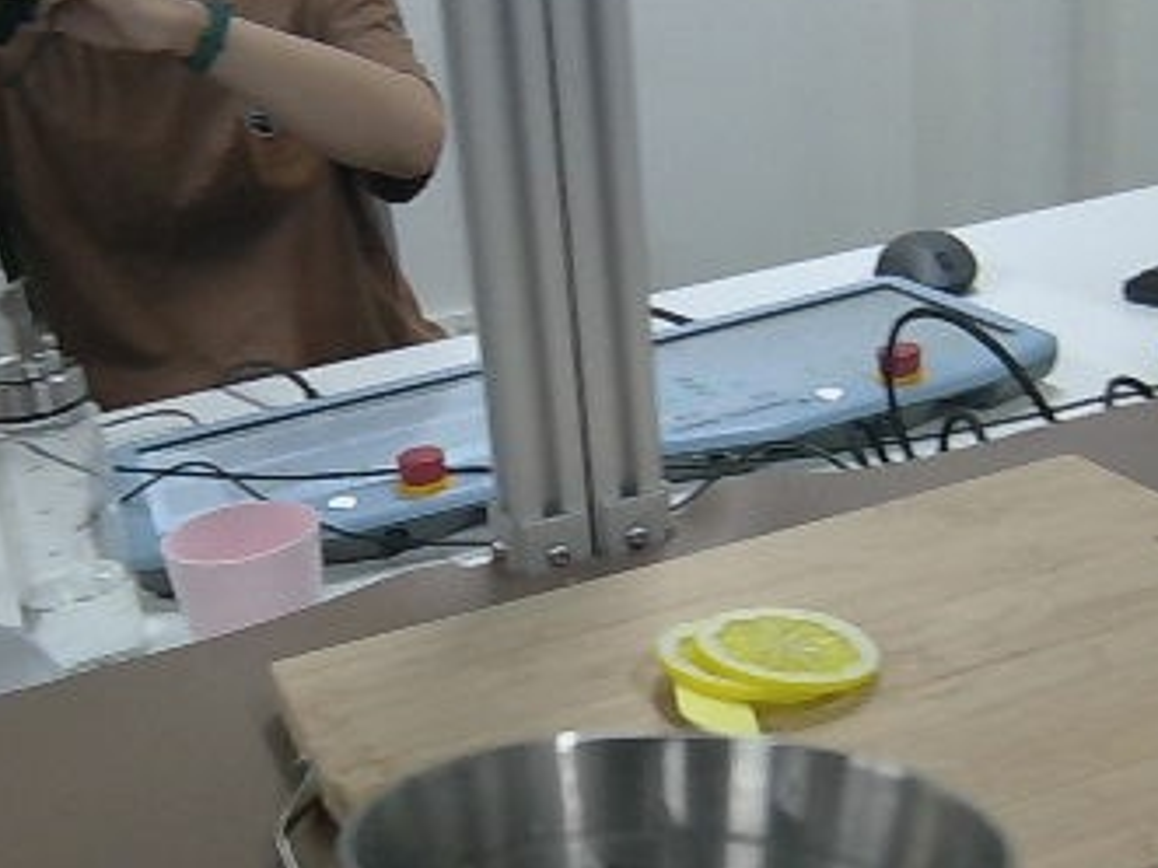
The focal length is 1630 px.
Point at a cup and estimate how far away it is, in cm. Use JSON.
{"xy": [239, 561], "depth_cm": 75.3}
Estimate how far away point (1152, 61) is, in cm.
242.3
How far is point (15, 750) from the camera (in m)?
0.561
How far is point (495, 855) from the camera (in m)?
0.208
